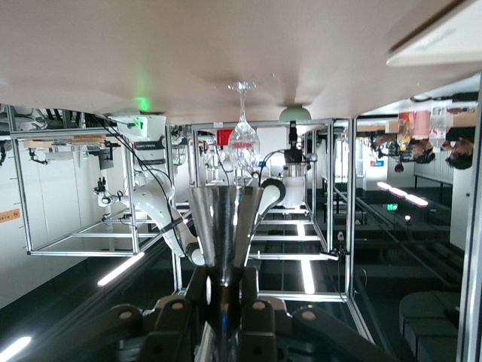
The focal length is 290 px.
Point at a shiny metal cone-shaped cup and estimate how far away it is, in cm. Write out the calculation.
Pixel: (224, 210)
Endpoints: (225, 186), (225, 286)
Apparent size = 286 - 186 = 100 px
Real size ≈ 4.6 cm
Depth = focal length * real size / apparent size = 290 * 4.6 / 100 = 13.3 cm
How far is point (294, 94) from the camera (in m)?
0.85
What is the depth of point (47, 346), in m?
0.09
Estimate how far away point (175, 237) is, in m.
1.23
